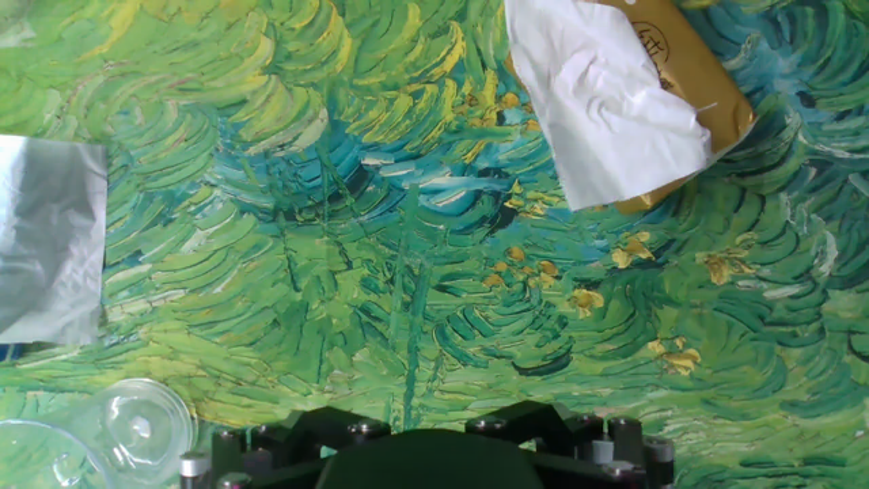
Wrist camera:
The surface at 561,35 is 0.058 metres above the tabletop.
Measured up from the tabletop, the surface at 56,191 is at 0.023 metres.
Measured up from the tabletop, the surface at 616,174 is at 0.055 metres.
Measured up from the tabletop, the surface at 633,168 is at 0.062 metres.
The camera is 0.426 metres above the tabletop.
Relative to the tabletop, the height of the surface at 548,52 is 0.055 metres.
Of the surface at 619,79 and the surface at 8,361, the surface at 619,79 is higher.
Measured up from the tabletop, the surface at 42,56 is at 0.000 metres.
